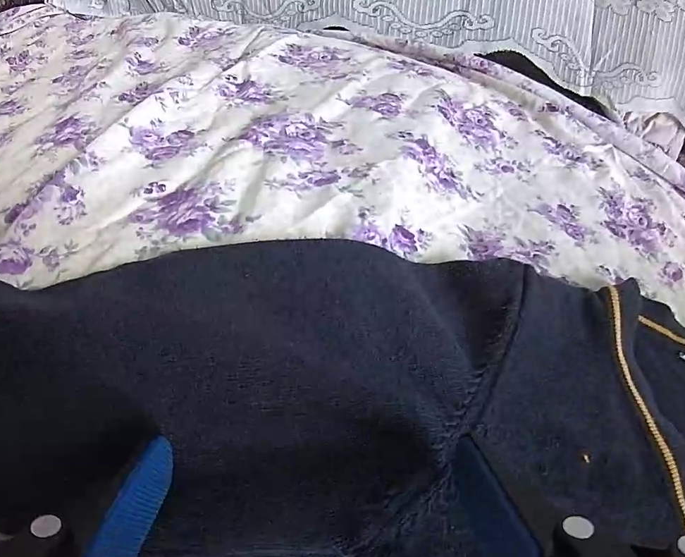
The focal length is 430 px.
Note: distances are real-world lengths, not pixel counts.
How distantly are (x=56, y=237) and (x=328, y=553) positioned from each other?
0.171 meters

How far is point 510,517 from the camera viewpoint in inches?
2.91

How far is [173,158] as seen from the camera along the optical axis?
229mm

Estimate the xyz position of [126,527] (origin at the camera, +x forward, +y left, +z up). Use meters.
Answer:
(0.072, 0.045, -0.051)

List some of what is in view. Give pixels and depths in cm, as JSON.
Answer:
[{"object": "navy sweater", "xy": [565, 401], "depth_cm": 14.9}, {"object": "purple-flowered bedsheet", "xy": [248, 147], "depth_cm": 24.1}]

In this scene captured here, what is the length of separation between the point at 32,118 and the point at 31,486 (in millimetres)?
308

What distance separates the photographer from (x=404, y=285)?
17.0cm

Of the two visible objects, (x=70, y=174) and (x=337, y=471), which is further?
(x=70, y=174)

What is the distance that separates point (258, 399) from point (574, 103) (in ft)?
1.437

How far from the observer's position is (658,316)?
0.217 m

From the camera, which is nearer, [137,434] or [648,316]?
[137,434]

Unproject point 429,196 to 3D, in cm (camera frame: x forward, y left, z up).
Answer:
(24.4, -5.0, 4.8)

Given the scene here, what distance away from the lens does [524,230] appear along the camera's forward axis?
10.15 inches

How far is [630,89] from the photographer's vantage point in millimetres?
417

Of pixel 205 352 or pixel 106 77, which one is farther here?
pixel 106 77

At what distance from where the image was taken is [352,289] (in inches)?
6.33

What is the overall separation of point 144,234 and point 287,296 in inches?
3.02

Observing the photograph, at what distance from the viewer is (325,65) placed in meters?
0.364
